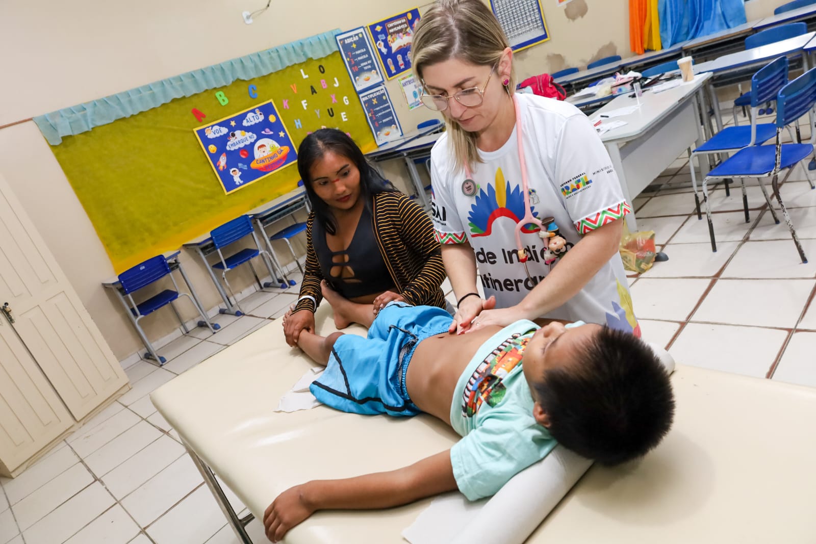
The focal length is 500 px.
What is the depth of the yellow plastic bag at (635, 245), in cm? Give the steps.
Edge pixels: (626, 223), (625, 269)
Real size: about 29.8 cm
Size in the image = sqrt((626 - 625)^2 + (269 - 223)^2) = 46 px
Distance = focal length * real size / size in the image = 500 * 29.8 / 46 = 323.9 cm
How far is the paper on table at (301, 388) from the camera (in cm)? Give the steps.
Edge pixels: (322, 367), (278, 412)
Real size: about 20.1 cm
Size in the image = sqrt((322 - 278)^2 + (412 - 367)^2) = 63 px
Distance = focal length * real size / size in the image = 500 * 20.1 / 63 = 159.5 cm
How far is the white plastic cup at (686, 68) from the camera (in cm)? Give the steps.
Edge pixels: (683, 57), (691, 81)
Real size: about 18.7 cm
Size in the image = sqrt((691 - 683)^2 + (81 - 57)^2) = 25 px
Distance = focal length * real size / size in the image = 500 * 18.7 / 25 = 374.0 cm
